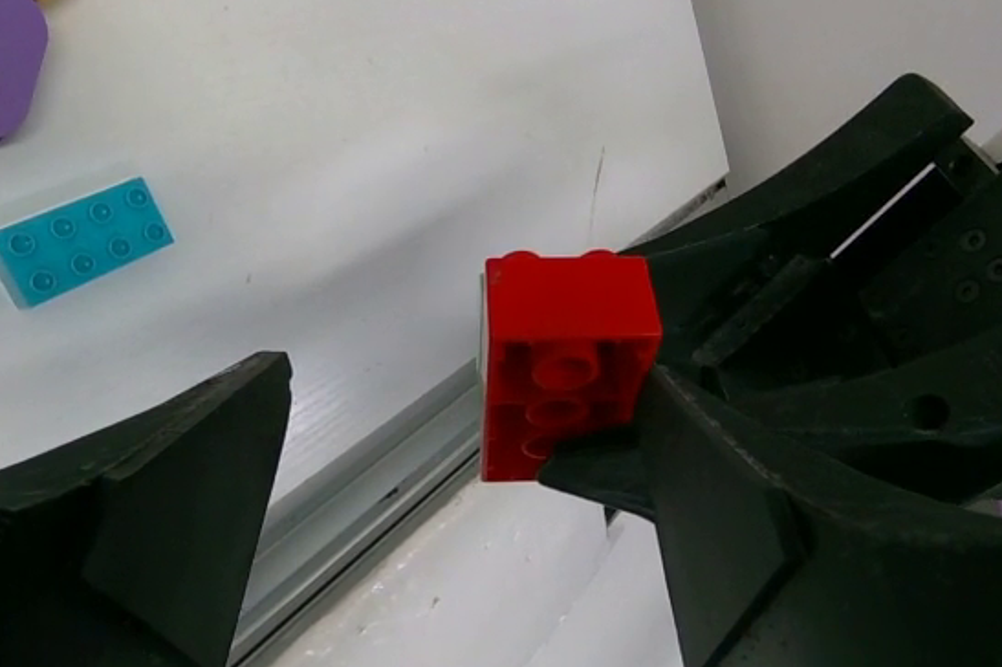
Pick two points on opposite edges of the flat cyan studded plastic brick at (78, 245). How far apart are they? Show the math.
True size ≈ 3.1 cm
Edge pixels: (61, 207), (94, 279)
Size in pixels = √((94 - 61)² + (279 - 207)²) = 79 px
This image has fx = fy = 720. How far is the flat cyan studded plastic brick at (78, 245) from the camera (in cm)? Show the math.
Distance = focal length × true size / size in pixels = 720 × 3.1 / 79 = 28.3 cm
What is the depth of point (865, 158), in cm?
17.8
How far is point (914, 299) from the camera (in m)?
0.177
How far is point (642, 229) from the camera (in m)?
0.627
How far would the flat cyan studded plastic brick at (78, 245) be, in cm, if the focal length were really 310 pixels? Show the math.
Distance = focal length × true size / size in pixels = 310 × 3.1 / 79 = 12.2 cm
